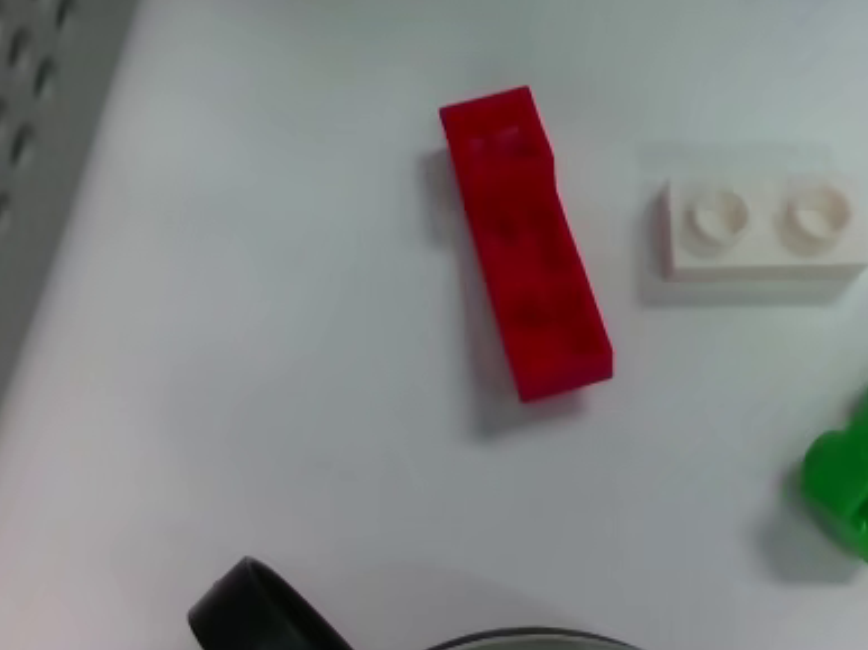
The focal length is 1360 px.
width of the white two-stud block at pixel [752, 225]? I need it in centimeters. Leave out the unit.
1.7

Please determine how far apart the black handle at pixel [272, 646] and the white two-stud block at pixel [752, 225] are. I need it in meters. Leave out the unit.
0.095

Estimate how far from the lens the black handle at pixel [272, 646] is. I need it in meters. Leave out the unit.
0.189

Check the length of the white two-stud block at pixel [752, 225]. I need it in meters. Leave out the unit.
0.031

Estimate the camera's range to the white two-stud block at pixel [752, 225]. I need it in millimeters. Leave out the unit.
215

